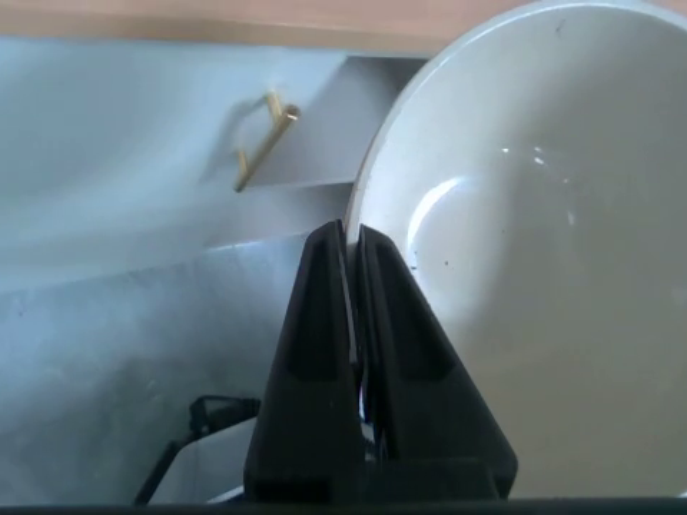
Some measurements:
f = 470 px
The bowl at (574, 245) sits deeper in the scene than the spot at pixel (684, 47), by 2 inches.
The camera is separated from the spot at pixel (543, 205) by 7 inches.
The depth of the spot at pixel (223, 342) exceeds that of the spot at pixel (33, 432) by 7 inches.
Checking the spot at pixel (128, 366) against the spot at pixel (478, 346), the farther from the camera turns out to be the spot at pixel (128, 366).
